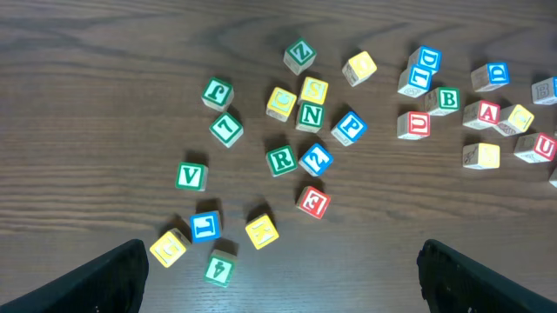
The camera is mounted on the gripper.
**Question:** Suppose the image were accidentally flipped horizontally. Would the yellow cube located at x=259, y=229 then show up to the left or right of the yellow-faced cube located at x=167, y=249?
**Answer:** left

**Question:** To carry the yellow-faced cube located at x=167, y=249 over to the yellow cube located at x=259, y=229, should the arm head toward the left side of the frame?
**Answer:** no

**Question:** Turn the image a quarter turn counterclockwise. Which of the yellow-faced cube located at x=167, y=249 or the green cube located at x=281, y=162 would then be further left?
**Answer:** the green cube

